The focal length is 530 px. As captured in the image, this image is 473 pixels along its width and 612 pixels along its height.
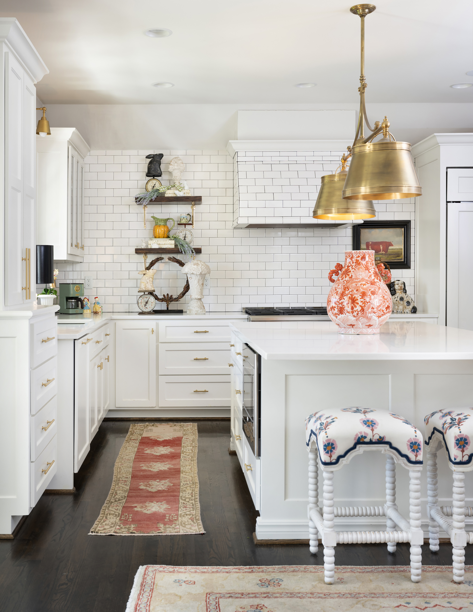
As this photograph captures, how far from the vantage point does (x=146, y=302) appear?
505 centimetres

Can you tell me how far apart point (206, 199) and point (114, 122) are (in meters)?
1.11

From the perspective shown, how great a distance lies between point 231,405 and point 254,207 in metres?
1.87

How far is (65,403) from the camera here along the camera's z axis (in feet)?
10.4

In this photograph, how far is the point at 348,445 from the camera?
206 centimetres

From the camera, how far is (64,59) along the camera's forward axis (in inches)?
149

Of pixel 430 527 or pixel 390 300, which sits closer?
pixel 430 527

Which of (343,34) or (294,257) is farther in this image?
(294,257)

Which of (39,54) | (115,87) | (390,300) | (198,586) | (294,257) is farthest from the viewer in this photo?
(294,257)

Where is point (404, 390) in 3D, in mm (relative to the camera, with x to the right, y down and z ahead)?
(795, 402, 2506)

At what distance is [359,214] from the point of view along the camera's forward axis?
3.05 meters

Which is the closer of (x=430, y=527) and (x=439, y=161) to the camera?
(x=430, y=527)

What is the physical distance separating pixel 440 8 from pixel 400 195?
1.29m

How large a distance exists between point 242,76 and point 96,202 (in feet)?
6.50

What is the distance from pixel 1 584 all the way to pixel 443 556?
73.5 inches

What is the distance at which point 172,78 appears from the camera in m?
4.15

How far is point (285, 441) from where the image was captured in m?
2.47

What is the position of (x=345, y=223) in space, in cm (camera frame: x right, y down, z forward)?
(105, -80, 509)

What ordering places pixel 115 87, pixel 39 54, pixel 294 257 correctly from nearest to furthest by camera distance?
pixel 39 54
pixel 115 87
pixel 294 257

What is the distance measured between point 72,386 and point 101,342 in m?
1.00

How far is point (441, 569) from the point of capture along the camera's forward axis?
2225 mm

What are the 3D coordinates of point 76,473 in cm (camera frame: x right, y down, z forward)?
(-102, 107, 338)

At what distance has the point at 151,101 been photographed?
185 inches
